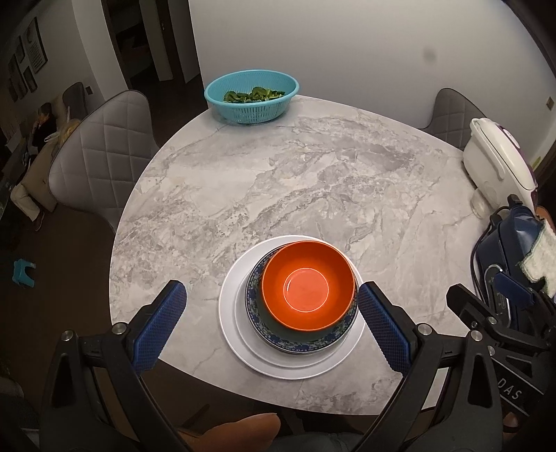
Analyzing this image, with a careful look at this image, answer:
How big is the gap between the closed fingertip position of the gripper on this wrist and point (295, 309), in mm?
155

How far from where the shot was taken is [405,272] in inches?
13.15

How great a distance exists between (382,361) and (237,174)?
45.6 centimetres

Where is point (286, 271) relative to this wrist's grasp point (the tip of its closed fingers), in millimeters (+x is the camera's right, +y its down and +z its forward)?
(21, 30, 154)

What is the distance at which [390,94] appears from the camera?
2.722 ft

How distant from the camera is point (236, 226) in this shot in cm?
38.4

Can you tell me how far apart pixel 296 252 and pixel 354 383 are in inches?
9.21

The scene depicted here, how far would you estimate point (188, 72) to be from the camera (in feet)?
6.993

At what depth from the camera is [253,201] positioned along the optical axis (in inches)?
16.19

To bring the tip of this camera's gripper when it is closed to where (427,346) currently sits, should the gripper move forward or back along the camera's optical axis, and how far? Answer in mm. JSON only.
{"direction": "back", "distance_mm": 78}

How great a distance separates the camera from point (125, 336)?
0.060 metres

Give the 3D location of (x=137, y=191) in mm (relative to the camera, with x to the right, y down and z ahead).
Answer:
(-315, -76, 431)

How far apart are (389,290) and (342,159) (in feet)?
1.018

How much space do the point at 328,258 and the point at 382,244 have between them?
0.161m

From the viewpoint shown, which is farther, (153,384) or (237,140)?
(153,384)

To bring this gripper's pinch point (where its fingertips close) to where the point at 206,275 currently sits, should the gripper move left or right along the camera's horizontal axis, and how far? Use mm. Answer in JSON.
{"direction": "left", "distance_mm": 107}

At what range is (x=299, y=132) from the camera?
51.9cm

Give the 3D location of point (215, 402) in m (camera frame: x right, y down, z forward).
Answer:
(-0.279, 0.887, 0.760)

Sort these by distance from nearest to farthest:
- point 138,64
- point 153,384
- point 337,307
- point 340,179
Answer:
point 337,307 → point 340,179 → point 153,384 → point 138,64

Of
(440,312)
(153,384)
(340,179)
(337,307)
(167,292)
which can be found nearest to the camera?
(167,292)

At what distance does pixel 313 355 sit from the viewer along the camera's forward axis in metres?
0.246

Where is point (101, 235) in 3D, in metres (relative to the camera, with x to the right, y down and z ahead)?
(-1.282, 0.094, 1.245)

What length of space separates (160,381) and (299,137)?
130.6 cm

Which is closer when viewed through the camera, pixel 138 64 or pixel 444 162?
pixel 444 162

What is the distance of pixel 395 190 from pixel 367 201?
93 mm

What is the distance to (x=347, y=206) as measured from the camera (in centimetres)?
40.6

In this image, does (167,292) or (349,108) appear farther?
(349,108)
